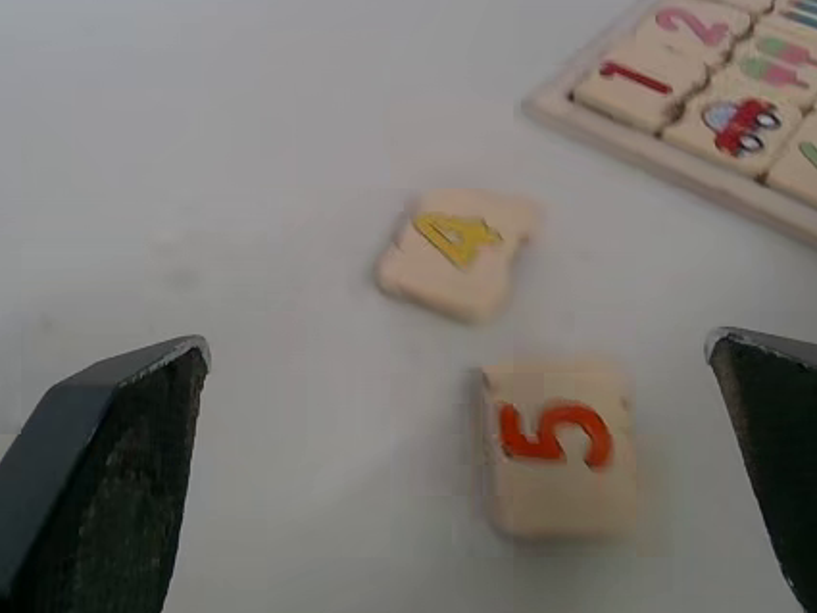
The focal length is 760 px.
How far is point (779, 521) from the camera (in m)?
0.09
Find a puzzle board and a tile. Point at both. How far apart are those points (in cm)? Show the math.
Puzzle board: at (810, 77), depth ≈ 21.5 cm
Tile: at (554, 423), depth ≈ 14.2 cm
Gap in the image plane ≈ 12.4 cm
Depth gap = 21.5 − 14.2 = 7.3 cm
Distance = √(gap in the image plane² + depth gap²) = √(12.4² + 7.3²) = 14.4 cm
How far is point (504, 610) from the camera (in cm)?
12.3
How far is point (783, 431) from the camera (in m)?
0.09
